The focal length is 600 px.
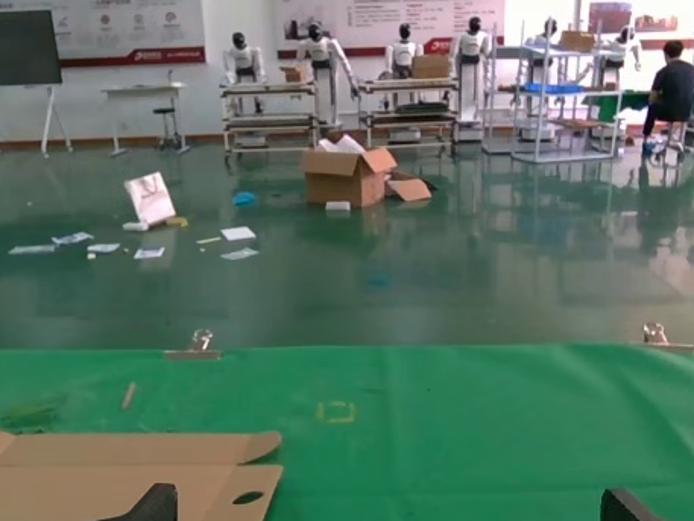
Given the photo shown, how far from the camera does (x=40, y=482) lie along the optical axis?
0.52 meters

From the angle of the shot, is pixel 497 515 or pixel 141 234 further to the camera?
pixel 141 234

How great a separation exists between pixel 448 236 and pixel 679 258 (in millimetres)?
1450

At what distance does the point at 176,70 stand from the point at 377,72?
2.38 metres

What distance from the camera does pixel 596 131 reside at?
21.446ft

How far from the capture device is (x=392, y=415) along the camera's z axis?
0.62 m

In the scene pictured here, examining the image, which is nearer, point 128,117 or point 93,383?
point 93,383

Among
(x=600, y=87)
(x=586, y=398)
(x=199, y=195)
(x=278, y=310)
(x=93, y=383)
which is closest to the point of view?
(x=586, y=398)

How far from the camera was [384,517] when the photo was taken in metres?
0.49

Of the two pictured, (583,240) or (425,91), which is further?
(425,91)

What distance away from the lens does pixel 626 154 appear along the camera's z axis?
6.47 m

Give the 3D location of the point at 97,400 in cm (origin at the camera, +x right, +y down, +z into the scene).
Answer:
(-27.9, 15.6, 67.0)

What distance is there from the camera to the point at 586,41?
583.7 cm

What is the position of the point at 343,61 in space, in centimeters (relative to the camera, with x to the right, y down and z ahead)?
(-3.5, -228.2, 676.9)

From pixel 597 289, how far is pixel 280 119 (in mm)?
4262

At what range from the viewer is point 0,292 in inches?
128.05

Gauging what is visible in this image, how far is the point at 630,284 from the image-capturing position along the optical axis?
3304 mm

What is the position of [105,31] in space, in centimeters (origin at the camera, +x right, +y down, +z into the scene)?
(-274.0, -260.4, 668.3)

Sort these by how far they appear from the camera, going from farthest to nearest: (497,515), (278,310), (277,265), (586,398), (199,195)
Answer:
(199,195) → (277,265) → (278,310) → (586,398) → (497,515)

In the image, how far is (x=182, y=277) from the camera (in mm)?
3441

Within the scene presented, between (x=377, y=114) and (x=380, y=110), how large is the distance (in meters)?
0.50

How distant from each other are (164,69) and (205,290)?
180.71 inches

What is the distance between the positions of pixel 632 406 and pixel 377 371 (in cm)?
28.0
